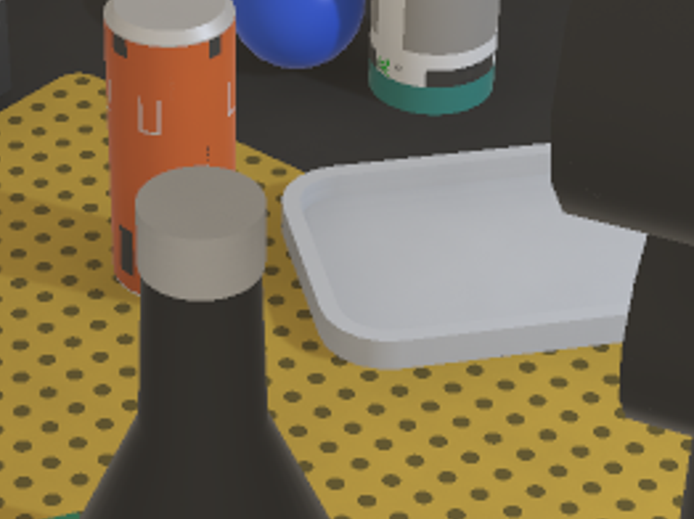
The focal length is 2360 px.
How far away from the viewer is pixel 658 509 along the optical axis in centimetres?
91.1

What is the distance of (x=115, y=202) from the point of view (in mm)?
991

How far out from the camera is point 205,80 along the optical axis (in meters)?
0.945

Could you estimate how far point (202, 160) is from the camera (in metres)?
0.966

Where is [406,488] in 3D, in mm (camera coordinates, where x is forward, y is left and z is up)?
(916, -23, -89)

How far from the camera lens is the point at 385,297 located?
3.320ft

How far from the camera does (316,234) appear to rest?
1.049 m

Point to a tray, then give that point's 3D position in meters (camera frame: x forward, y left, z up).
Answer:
(454, 260), at (1.035, -0.047, -0.001)

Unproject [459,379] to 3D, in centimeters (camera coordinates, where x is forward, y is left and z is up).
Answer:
(97.2, -4.6, -5.0)

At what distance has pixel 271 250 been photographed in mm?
1043

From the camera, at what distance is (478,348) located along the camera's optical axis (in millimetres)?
980
